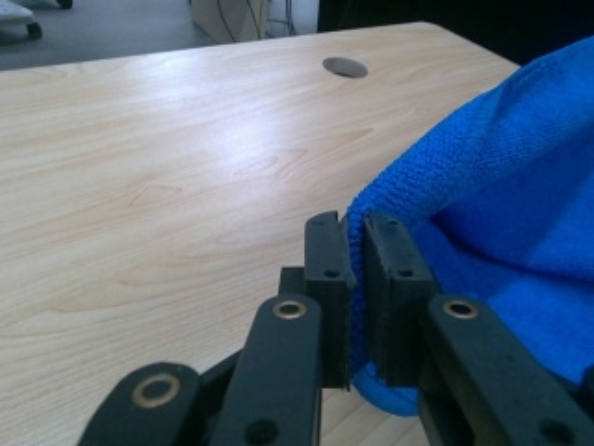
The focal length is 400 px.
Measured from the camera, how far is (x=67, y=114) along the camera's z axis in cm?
29.2

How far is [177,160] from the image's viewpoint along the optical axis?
273 mm

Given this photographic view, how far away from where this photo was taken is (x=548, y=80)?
202 mm

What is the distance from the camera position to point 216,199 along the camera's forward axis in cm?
25.1

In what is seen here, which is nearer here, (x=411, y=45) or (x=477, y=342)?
(x=477, y=342)

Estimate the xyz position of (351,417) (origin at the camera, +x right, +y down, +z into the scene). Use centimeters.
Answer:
(2.3, 8.2, 16.9)

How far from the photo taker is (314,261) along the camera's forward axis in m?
0.086

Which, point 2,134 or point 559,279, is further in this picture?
point 2,134

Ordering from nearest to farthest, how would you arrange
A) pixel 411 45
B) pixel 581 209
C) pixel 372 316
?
pixel 372 316 < pixel 581 209 < pixel 411 45

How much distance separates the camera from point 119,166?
0.260m

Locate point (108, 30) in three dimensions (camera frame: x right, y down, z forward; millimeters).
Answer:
(-788, -805, 1704)

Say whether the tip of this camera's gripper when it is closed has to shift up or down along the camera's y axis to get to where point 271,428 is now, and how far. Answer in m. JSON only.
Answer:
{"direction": "down", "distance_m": 0.018}

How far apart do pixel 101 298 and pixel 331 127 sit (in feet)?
0.714

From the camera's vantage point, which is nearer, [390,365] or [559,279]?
[390,365]

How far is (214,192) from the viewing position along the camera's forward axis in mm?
255

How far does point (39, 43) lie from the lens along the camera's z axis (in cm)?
153.6

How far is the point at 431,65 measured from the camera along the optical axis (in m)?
0.465

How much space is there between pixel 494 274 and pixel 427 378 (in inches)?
7.07

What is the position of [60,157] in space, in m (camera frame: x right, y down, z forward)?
(-0.150, -0.042, 0.259)

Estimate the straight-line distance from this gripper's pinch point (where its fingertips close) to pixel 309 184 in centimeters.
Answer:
16.5

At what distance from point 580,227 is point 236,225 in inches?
7.77

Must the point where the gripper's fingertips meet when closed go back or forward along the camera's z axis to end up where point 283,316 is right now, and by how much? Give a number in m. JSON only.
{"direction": "back", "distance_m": 0.043}

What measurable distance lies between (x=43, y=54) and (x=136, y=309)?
1.676m

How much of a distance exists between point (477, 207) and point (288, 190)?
0.117 meters

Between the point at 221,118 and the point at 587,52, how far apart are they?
24.3 centimetres

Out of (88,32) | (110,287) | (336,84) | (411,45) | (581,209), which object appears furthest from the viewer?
(88,32)

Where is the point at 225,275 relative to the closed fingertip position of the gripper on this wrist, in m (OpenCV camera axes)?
(-0.051, 0.020, 0.098)
